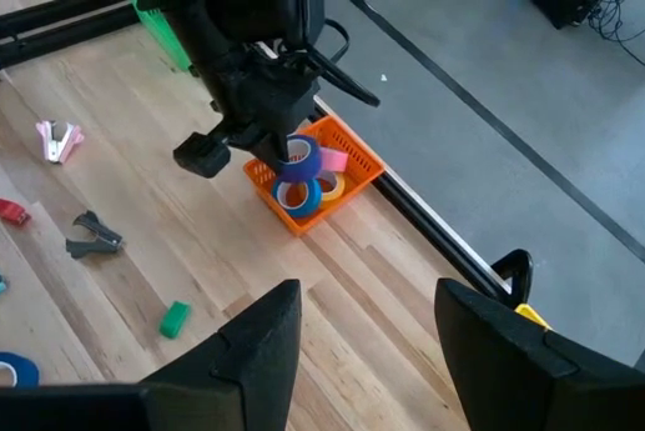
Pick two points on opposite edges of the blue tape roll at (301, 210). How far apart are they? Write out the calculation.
Actual span ≈ 6.0 cm
Edge pixels: (276, 199), (321, 198)
Span in the image = sqrt((321 - 276)^2 + (199 - 198)^2) = 45 px
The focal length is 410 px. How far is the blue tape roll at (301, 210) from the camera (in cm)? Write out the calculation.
Distance from the camera = focal length * actual span / span in the image = 410 * 6.0 / 45 = 54.7 cm
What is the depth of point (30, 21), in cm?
58.7
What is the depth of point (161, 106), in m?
0.58
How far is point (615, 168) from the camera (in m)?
1.96
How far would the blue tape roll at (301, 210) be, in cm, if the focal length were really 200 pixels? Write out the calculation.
Distance from the camera = focal length * actual span / span in the image = 200 * 6.0 / 45 = 26.7 cm
